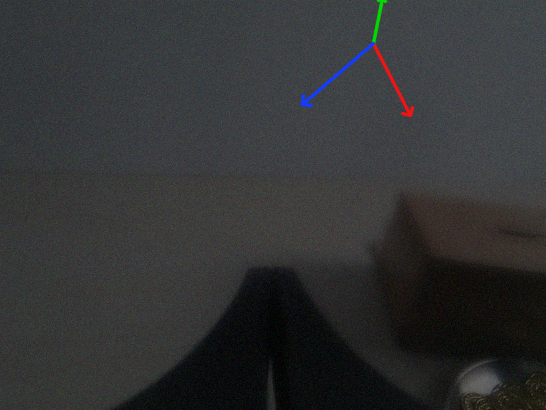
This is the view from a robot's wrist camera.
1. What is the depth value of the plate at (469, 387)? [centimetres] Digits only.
35
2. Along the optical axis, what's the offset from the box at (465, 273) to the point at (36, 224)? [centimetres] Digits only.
16
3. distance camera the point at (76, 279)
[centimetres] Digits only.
43
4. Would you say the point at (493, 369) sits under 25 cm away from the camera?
nope
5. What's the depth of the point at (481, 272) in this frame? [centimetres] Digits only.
35
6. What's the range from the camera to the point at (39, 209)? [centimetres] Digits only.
55
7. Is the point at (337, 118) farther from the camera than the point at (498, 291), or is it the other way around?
point at (337, 118)
